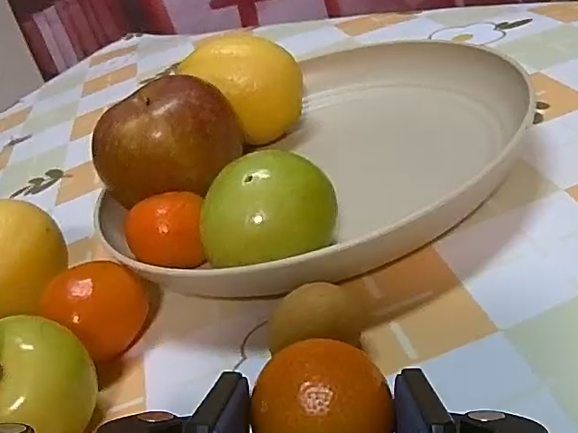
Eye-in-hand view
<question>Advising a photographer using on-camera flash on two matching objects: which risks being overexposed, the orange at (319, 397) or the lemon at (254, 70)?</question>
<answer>the orange</answer>
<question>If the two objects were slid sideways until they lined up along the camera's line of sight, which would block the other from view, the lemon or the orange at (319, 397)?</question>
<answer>the orange</answer>
